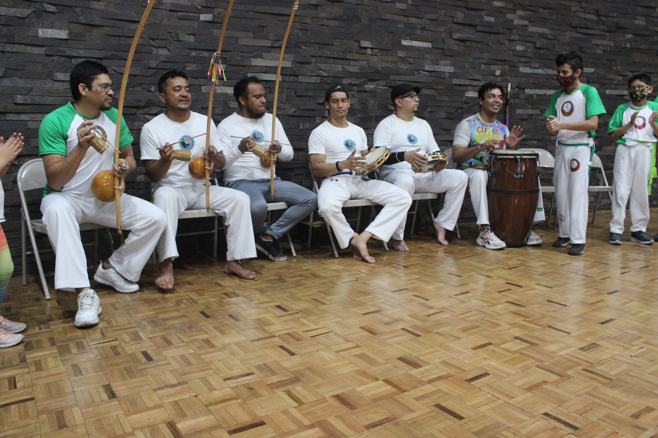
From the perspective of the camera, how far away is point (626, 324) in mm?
2502

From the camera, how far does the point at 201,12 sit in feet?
12.6

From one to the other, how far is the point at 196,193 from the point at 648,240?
3498 millimetres

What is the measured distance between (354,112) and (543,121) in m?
2.26

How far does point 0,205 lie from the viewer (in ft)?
7.64

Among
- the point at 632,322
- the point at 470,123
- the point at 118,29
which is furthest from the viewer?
the point at 470,123

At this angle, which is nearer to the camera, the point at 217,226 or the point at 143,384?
the point at 143,384

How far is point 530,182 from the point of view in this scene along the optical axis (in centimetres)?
406

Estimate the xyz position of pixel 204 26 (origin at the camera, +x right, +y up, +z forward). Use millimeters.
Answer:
(-880, 1364, 3859)

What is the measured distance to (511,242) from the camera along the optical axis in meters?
4.18

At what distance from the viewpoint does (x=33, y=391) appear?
1841mm

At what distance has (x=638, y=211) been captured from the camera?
434 cm

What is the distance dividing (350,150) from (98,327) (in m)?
2.19

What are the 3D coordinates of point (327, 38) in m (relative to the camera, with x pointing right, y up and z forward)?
(-0.01, 1.45, 4.37)

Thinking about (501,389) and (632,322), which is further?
(632,322)

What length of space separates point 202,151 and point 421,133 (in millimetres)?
1760

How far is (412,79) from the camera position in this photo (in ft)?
15.9

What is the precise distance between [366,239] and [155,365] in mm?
2030

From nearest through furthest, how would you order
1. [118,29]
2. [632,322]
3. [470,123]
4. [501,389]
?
[501,389], [632,322], [118,29], [470,123]

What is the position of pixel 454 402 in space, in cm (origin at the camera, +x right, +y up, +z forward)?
(40, -59, 176)

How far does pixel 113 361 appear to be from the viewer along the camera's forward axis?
6.84ft

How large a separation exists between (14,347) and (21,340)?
55 mm

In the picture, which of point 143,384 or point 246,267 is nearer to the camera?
point 143,384
